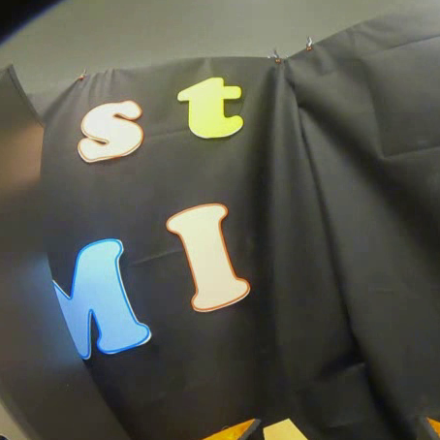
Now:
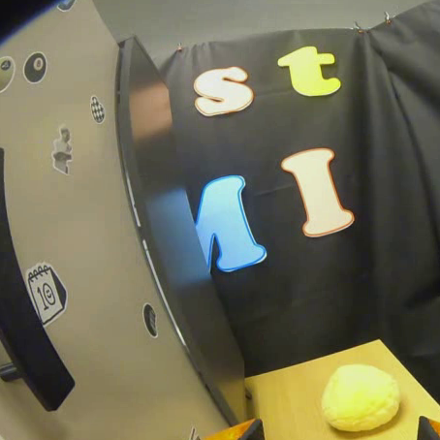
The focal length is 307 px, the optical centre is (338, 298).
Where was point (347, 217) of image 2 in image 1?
[242, 287]
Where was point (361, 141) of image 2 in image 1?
[260, 194]
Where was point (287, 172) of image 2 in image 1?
[173, 233]
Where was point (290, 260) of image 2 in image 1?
[180, 338]
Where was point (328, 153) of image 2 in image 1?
[220, 210]
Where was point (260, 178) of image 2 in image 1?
[142, 242]
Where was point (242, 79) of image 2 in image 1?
[135, 117]
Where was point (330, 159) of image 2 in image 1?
[222, 217]
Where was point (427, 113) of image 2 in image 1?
[334, 159]
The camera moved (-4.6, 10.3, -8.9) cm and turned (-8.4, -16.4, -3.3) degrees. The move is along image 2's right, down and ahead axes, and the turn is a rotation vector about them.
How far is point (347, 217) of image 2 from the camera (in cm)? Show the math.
In image 1: (242, 287)
Lens distortion: too large to triangulate
Depth ≈ 89.3 cm
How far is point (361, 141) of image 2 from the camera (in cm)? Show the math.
In image 1: (260, 194)
Lens distortion: too large to triangulate
Depth ≈ 86.1 cm
